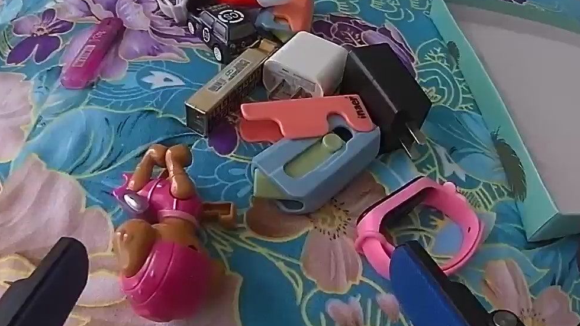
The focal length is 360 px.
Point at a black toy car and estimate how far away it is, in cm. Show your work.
Location: (224, 28)
Edges: (205, 44), (240, 10)
Apparent span = √((240 − 205)² + (44 − 10)²) = 49 px
Real span ≈ 3.5 cm
Depth = focal length × real span ÷ apparent span = 360 × 3.5 ÷ 49 = 25.7 cm
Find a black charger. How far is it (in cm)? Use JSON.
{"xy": [395, 103], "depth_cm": 17.2}
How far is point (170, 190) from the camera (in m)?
0.153
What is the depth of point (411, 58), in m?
0.255
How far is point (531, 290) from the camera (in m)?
0.130
